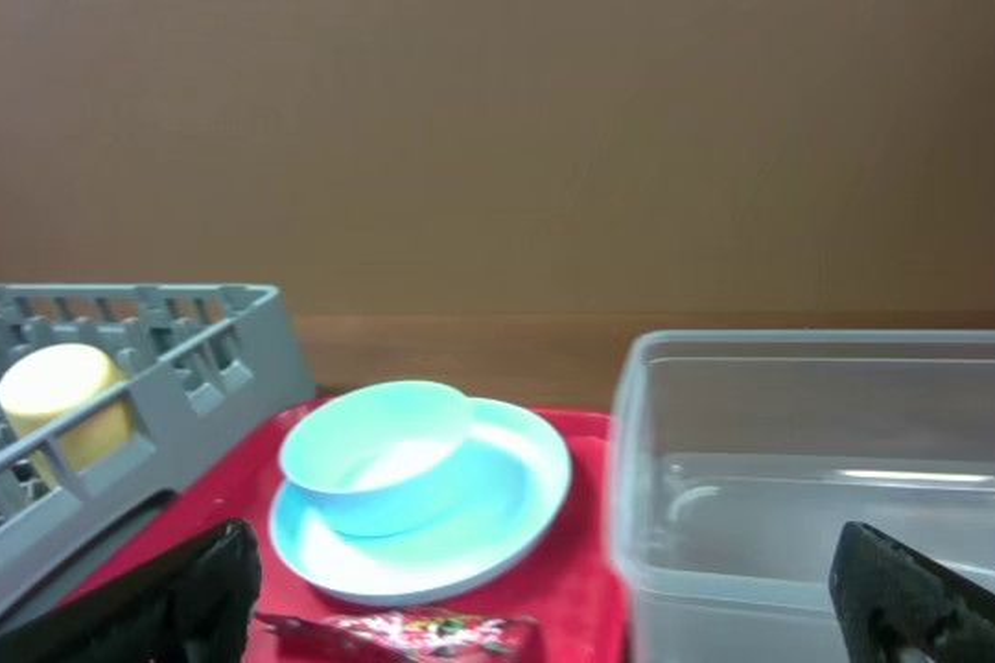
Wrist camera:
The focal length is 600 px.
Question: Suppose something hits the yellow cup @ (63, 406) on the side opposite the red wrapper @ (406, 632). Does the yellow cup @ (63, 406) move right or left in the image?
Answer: Right

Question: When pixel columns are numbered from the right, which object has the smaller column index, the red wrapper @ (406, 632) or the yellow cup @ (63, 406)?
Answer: The red wrapper

